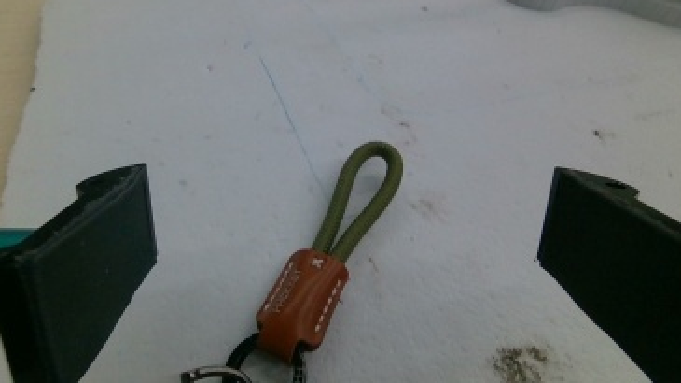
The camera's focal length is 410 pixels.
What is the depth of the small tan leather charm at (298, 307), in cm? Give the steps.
Actual size ≈ 3.8 cm
Edges: (276, 353), (326, 254)
Apparent size = √((326 - 276)² + (353 - 254)²) = 111 px
Distance = focal length × actual size / apparent size = 410 × 3.8 / 111 = 14.0 cm
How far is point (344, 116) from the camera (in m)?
0.229
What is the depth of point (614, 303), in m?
0.075
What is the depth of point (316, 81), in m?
0.249
